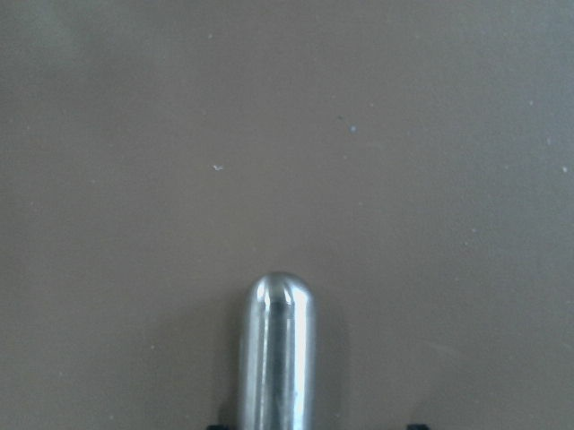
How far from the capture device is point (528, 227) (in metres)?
0.151

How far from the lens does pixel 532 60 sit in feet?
0.507

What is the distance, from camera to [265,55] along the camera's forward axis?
0.509 feet

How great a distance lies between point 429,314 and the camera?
0.492ft

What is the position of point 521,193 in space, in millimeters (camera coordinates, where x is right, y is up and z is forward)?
(85, 9, 152)

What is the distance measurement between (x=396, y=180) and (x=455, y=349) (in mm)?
64

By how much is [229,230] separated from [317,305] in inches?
1.66

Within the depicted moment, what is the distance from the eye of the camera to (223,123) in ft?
0.505

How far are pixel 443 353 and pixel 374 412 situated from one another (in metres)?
0.032

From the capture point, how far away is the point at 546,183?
0.499 ft

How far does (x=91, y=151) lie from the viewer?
0.154 meters

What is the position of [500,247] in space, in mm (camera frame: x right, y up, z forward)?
(77, -11, 151)

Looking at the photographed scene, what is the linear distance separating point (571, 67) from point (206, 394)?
0.590 ft

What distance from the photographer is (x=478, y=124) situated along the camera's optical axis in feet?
0.503

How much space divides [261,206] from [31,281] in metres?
0.088

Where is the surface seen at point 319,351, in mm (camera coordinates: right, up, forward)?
(12, -48, 149)

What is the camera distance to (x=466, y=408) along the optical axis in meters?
0.148

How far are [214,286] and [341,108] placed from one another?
80 millimetres
